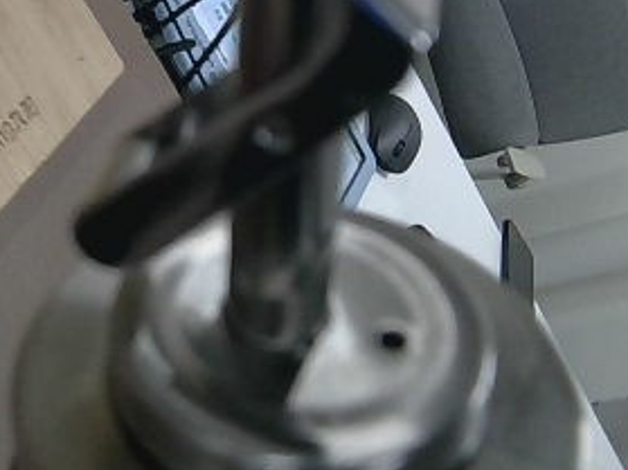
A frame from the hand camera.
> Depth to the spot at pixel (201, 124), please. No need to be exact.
The depth is 6 inches.
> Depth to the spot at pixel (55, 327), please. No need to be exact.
The depth is 7 inches.
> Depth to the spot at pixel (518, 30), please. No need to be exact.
The depth is 89 inches.
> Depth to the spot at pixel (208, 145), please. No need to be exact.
The depth is 6 inches.
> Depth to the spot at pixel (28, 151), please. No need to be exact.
The depth is 18 inches.
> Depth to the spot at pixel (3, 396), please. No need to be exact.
The depth is 17 inches.
